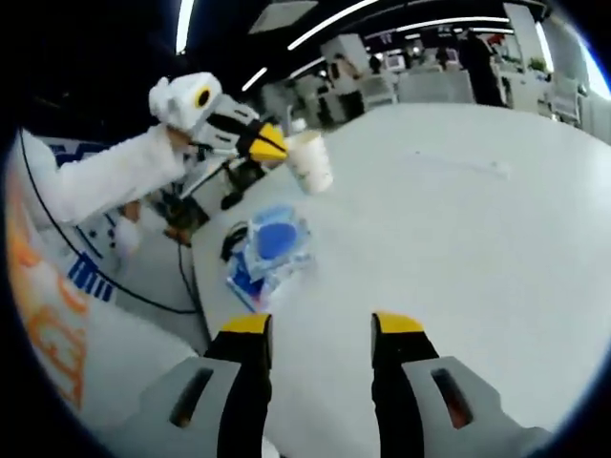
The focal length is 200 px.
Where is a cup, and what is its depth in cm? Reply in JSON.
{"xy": [309, 161], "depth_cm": 26.4}
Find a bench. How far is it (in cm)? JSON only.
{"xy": [458, 219], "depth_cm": 25.0}
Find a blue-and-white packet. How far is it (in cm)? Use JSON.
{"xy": [270, 244], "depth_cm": 34.2}
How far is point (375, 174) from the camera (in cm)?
43.7
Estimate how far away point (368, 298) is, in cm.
23.0
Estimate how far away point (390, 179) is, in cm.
39.7
